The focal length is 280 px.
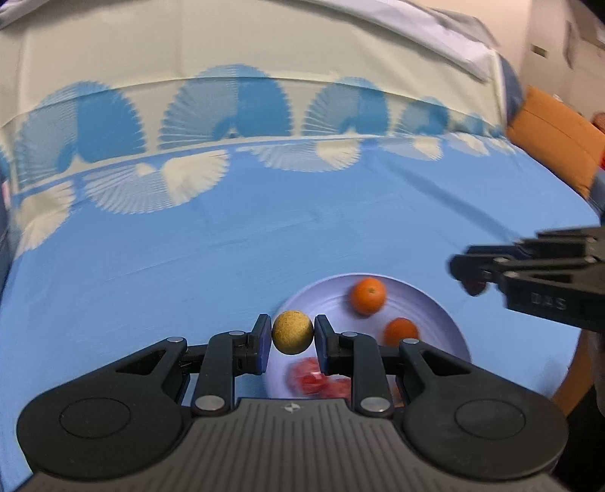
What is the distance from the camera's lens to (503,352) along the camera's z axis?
0.25m

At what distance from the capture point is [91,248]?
319 mm

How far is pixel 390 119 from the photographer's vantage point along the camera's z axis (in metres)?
0.67

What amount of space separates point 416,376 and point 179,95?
530 mm

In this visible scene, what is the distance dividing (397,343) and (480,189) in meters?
0.51

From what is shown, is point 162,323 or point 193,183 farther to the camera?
point 193,183

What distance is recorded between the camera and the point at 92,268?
11.65 inches

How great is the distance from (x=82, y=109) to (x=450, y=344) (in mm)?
628

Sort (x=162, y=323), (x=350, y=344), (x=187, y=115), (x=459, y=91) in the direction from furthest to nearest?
(x=459, y=91)
(x=187, y=115)
(x=162, y=323)
(x=350, y=344)

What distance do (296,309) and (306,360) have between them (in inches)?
2.33

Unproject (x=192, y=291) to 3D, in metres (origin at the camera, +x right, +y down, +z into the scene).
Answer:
(-0.112, 0.042, 0.293)

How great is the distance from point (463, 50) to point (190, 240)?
1000 millimetres

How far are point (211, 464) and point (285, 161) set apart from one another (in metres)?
0.52

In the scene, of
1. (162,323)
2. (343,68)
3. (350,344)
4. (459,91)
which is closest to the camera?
(350,344)

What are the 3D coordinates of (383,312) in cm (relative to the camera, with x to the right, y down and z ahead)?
(9.4, 6.3, 28.6)

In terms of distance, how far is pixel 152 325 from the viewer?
0.26 m

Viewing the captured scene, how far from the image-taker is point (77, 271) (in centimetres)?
28.8

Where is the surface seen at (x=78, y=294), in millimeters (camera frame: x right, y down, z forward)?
(-262, 49, 264)

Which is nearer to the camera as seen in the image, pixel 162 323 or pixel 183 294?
pixel 162 323

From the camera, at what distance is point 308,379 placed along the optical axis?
209 millimetres

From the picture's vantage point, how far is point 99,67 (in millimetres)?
310

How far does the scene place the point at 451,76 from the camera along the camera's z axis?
69.1cm

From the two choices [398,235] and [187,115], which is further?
[187,115]
